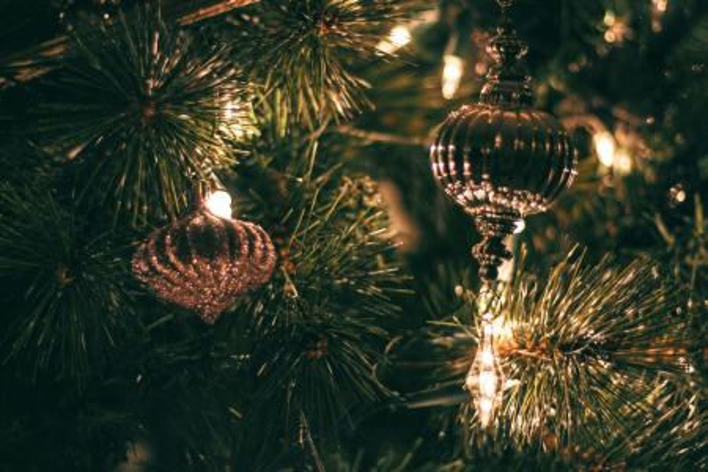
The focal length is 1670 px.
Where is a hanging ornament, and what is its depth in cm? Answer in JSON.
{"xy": [205, 258], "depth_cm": 85.1}
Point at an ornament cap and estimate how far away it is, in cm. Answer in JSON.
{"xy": [507, 70], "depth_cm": 87.2}
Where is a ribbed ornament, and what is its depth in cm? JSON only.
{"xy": [501, 153], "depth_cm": 84.4}
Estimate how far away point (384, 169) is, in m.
1.184
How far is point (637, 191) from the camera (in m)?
1.055
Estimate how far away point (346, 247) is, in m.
0.938
